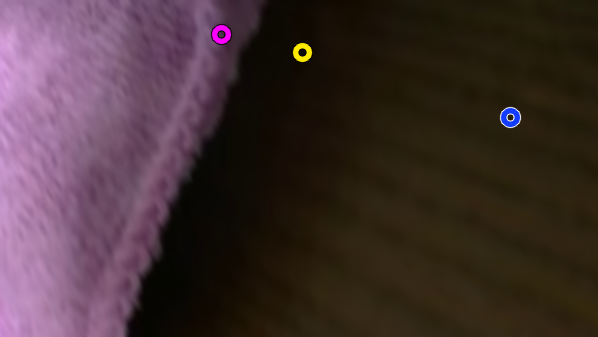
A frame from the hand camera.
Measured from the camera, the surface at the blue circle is 74 millimetres away.
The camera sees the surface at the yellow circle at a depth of 93 millimetres.
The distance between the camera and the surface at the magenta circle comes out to 95 millimetres.
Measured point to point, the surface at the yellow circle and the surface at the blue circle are 30 millimetres apart.
